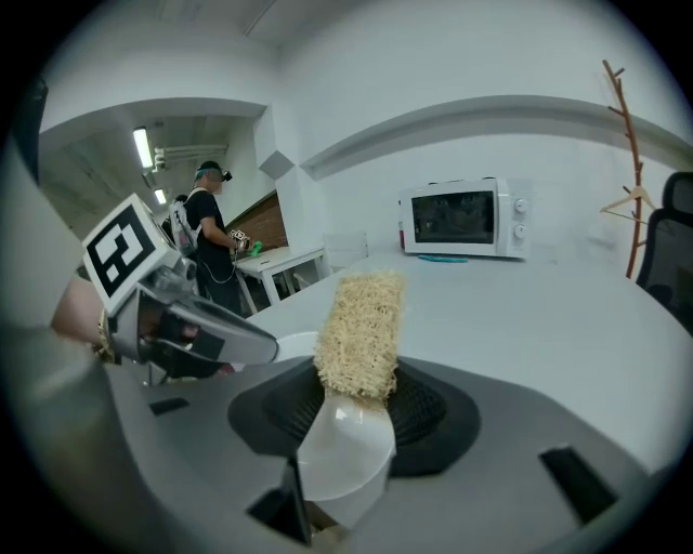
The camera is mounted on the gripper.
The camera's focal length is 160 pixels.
Between the scrubber at <361, 325> and the spot at <326, 259>, the more distant from the lens is the spot at <326, 259>.
Between the spot at <401, 226> and the spot at <349, 353>, the more distant from the lens is the spot at <401, 226>.
Between the spot at <276, 203> and the spot at <446, 300>, the more distant from the lens is the spot at <276, 203>.
Between the spot at <259, 325> and the spot at <383, 288>, the more distant from the lens is the spot at <259, 325>.
